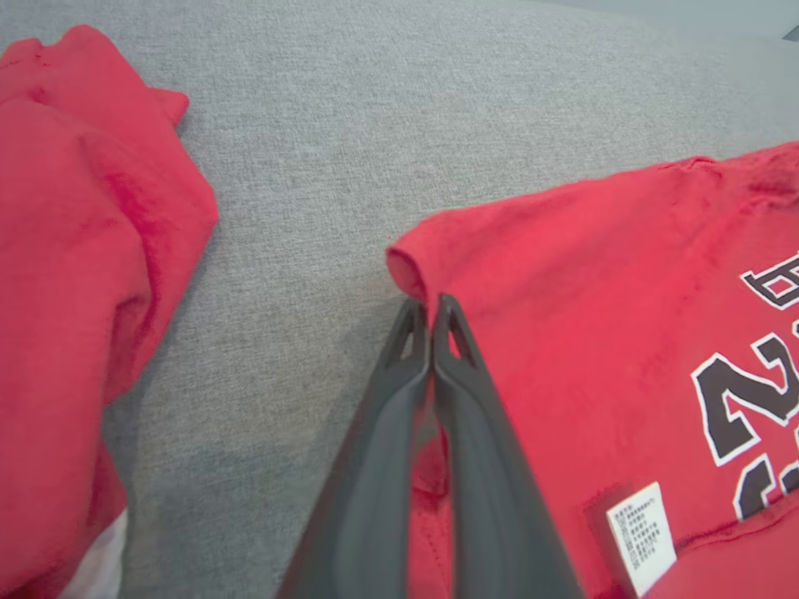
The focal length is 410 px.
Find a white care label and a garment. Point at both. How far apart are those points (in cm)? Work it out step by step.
White care label: at (637, 514), depth ≈ 14.0 cm
Garment: at (660, 285), depth ≈ 18.9 cm
Offset across the image ≈ 8.8 cm
Depth offset = 18.9 - 14.0 = 4.9 cm
Straight-line distance = √(offset across the image² + depth offset²) = √(8.8² + 4.9²) = 10.1 cm
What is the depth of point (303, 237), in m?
0.154
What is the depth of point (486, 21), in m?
0.239
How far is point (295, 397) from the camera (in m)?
0.134
